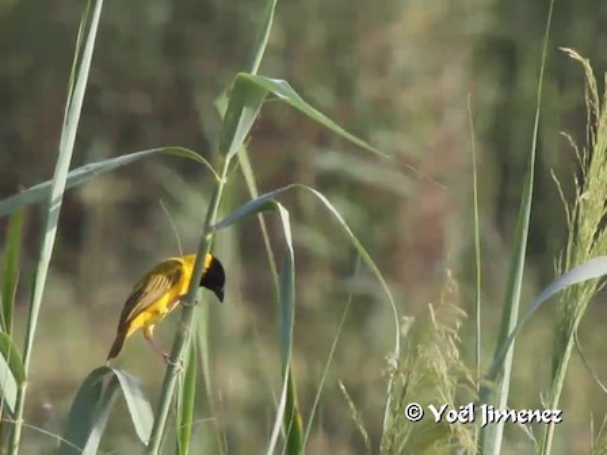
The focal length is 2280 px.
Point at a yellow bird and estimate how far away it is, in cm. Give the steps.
Pixel: (164, 297)
Edge pixels: (107, 355), (214, 257)
Apparent span = √((214 − 107)² + (355 − 257)²) = 145 px
Actual span ≈ 13.4 cm
Depth = focal length × actual span ÷ apparent span = 2280 × 13.4 ÷ 145 = 210.7 cm
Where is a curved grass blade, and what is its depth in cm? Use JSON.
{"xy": [6, 209], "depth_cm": 193.7}
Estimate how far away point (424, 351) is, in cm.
180.4
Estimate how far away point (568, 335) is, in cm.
194.0
